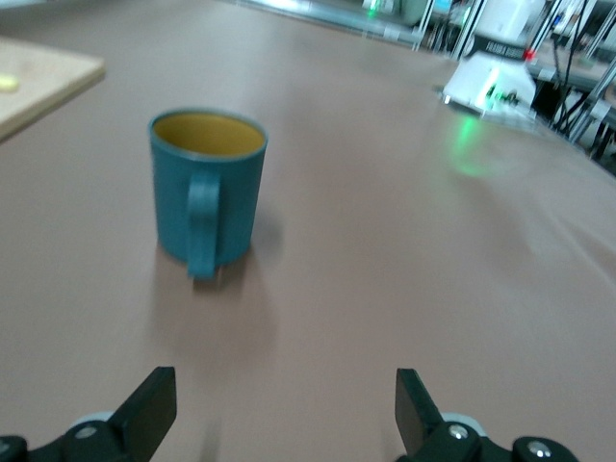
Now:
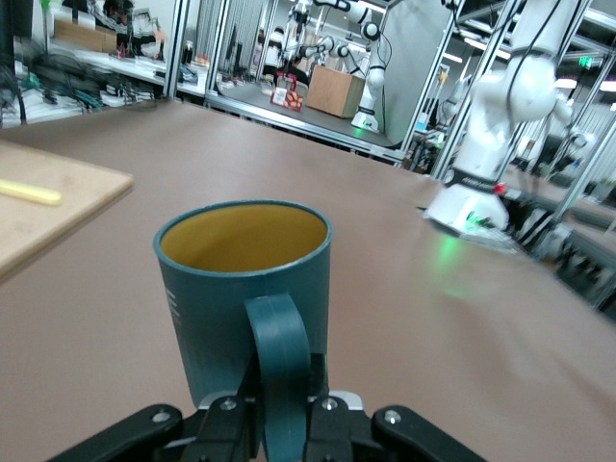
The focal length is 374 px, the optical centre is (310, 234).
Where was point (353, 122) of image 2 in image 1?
[364, 5]
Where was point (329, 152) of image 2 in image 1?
[336, 37]
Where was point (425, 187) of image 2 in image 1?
[445, 67]
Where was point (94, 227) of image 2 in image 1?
[61, 115]
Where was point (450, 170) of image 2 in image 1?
[472, 39]
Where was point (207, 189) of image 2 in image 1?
[192, 74]
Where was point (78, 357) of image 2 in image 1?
[40, 239]
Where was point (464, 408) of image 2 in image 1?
[471, 280]
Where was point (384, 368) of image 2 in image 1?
[384, 243]
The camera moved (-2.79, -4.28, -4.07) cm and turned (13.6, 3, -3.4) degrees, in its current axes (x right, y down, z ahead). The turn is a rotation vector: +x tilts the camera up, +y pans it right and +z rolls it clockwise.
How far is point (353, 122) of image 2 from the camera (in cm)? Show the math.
Same point in image 1: (364, 5)
Lens distortion: small
Without the rotation = (364, 5) rotated by (-13.6, -3, 3.4) degrees = (349, 117)
Shift in y = 117 - 122 = -5 px, too small to triangulate
Depth by eye ≈ 279.7 cm
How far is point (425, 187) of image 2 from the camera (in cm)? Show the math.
Same point in image 1: (445, 67)
Lens distortion: small
Without the rotation = (445, 67) rotated by (-13.6, -3, 3.4) degrees = (421, 174)
Shift in y = 174 - 187 = -13 px
Pixels from centre = 174 - 234 = -60 px
Depth = (focal length * move down - pixels from centre * move ahead) / shift = (374 * (-4.28) - (-60) * (-4.07)) / (-13) = (-1600.72 - 244.2) / (-13) = -1844.92 / (-13) = 141.9 cm
